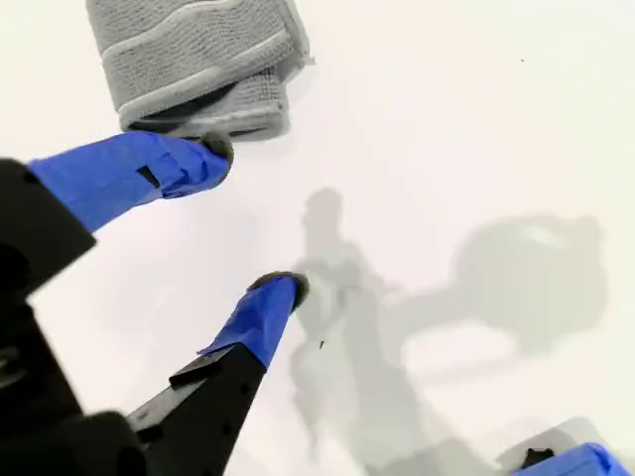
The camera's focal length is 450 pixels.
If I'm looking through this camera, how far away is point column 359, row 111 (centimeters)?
20 centimeters
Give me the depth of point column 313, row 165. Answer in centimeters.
21 centimeters
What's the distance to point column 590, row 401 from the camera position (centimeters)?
18 centimeters
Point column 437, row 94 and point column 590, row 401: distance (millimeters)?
139 millimeters
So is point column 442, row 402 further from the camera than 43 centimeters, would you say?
no
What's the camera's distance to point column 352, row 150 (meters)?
0.21 meters
